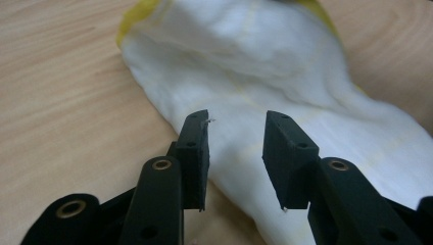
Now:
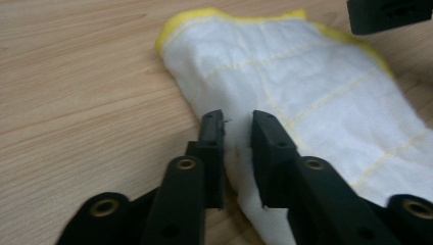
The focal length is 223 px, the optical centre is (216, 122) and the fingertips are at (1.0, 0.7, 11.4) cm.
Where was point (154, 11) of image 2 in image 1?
[103, 23]
